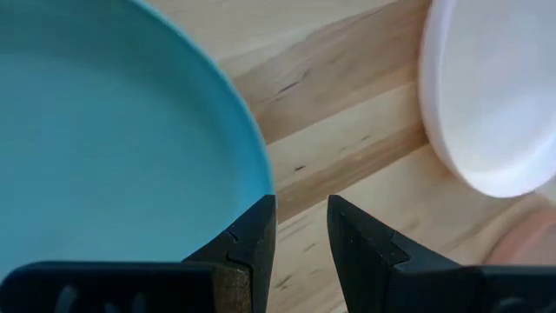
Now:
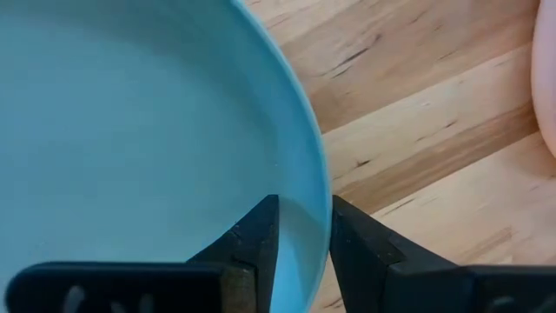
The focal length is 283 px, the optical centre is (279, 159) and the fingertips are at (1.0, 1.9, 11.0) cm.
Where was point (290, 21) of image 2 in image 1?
[238, 61]
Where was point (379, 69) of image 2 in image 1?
[308, 97]
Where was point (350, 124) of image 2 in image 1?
[288, 138]
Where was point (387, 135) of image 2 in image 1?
[317, 146]
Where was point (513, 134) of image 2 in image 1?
[411, 146]
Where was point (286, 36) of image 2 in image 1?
[236, 72]
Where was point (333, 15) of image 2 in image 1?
[272, 57]
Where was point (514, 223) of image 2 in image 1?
[419, 214]
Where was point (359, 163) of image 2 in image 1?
[296, 168]
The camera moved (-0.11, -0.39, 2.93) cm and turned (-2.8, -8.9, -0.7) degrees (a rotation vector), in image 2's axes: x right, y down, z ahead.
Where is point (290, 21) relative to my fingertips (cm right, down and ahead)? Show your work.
In image 1: (238, 61)
Lens distortion: small
Without the rotation = (238, 61) rotated by (2.8, 8.9, 0.7) degrees = (283, 46)
Parallax in y = 46 - 21 = 25 px
Pixels from centre = 46 - 159 = -113 px
Depth = (focal length × move down - pixels from centre × move ahead) / parallax = (283 × (-0.39) - (-113) × 2.93) / 25 = (-110.37 - (-331.09)) / 25 = 220.72 / 25 = 8.8 cm
Right of the camera = (x - centre x) × depth / focal length = (290 - 279) × 8.8 / 283 = 0.3 cm
Down from the camera = (y - centre y) × depth / focal length = (21 - 159) × 8.8 / 283 = -4.3 cm
From the fingertips = (right, down, depth) - fingertips = (0.3, -4.3, 8.8) - (1.0, 1.9, 11.0) = (-0.7, -6.2, -2.2) cm
Between the fingers? no
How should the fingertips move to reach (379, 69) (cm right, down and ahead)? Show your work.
In image 1: (308, 97)
Lens distortion: small
Without the rotation = (308, 97) rotated by (2.8, 8.9, 0.7) degrees = (355, 81)
Parallax in x = 355 - 379 = -24 px
Pixels from centre = 355 - 279 = 76 px
Depth = (focal length × move right - pixels from centre × move ahead) / parallax = (283 × (-0.11) - 76 × 2.93) / (-24) = (-31.13 - 222.68) / (-24) = -253.81 / (-24) = 10.6 cm
Right of the camera = (x - centre x) × depth / focal length = (379 - 279) × 10.6 / 283 = 3.7 cm
Down from the camera = (y - centre y) × depth / focal length = (69 - 159) × 10.6 / 283 = -3.4 cm
From the fingertips = (right, down, depth) - fingertips = (3.7, -3.4, 10.6) - (1.0, 1.9, 11.0) = (2.7, -5.3, -0.4) cm
Between the fingers? no
